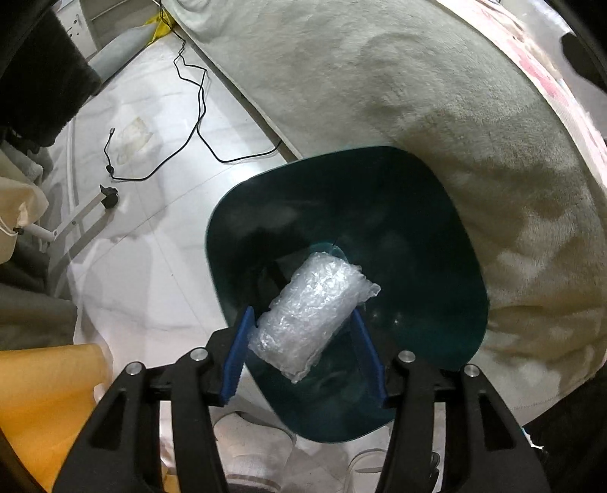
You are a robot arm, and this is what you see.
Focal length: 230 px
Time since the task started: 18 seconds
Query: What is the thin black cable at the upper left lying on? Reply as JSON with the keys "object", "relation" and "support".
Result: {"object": "black cable", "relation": "on", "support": "floor"}
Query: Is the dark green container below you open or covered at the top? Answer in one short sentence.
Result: It is open at the top.
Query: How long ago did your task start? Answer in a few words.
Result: 18 seconds ago
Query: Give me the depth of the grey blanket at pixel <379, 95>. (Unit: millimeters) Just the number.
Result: 171
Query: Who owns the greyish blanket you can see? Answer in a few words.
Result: Can't tell from the photo.
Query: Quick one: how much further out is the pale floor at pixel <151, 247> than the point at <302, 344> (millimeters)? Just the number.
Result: 314
